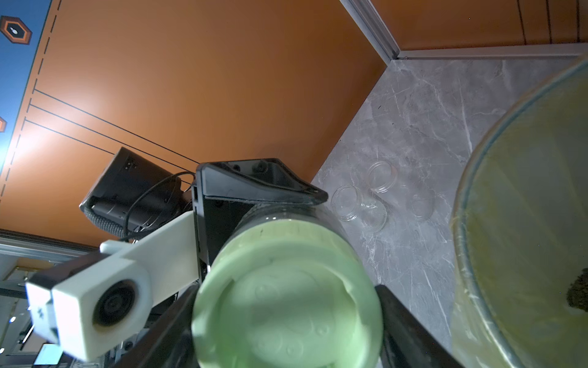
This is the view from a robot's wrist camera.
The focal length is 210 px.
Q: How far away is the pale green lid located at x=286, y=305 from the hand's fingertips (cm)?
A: It measures 0.8 cm.
